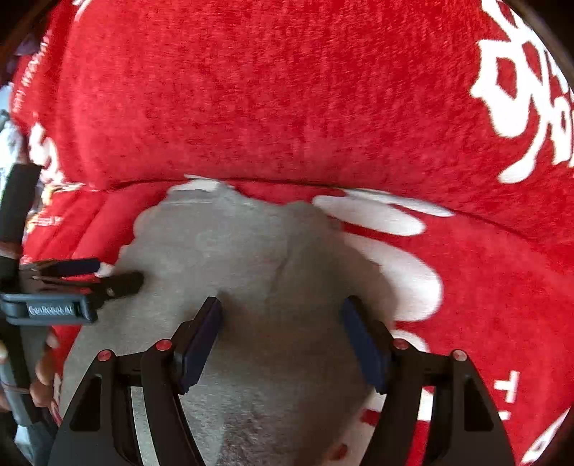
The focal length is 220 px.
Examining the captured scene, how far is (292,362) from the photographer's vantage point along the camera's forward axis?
11.7 centimetres

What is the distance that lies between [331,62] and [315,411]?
21.2 cm

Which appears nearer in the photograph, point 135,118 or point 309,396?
point 309,396

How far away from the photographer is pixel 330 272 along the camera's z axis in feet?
0.488

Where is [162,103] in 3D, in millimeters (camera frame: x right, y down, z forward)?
(-111, -130, 153)

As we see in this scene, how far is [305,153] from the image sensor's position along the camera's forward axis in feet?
0.580

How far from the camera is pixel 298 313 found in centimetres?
13.5

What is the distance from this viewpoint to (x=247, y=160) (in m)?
0.198

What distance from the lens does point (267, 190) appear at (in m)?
0.213

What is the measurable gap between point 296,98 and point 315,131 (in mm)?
31

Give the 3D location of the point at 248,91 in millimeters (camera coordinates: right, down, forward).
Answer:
(-25, -112, 135)

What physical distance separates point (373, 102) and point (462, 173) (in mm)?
101

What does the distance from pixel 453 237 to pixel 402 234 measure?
0.054 m

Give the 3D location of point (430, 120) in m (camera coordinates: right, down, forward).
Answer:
(0.108, -0.089, 0.117)

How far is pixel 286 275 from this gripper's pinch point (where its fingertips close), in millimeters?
26

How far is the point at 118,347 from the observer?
0.125 meters

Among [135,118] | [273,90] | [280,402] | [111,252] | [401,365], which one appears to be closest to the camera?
[401,365]

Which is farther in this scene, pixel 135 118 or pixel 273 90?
pixel 135 118

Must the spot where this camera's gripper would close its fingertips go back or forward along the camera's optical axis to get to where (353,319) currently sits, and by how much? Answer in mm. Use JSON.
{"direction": "back", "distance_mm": 22}

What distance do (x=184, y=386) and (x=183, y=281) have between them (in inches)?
4.11

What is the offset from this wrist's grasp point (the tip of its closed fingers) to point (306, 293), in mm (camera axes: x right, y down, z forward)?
(15, -4, 13)

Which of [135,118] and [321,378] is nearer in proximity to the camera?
[321,378]

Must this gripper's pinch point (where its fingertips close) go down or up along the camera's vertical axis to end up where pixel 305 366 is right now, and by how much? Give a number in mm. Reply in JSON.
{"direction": "down", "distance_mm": 35}

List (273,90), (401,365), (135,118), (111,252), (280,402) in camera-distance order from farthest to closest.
(111,252), (135,118), (273,90), (280,402), (401,365)

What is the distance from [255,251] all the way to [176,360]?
10.5 cm

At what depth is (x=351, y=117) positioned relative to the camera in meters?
0.139

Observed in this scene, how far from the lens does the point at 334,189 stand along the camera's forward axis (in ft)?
0.659
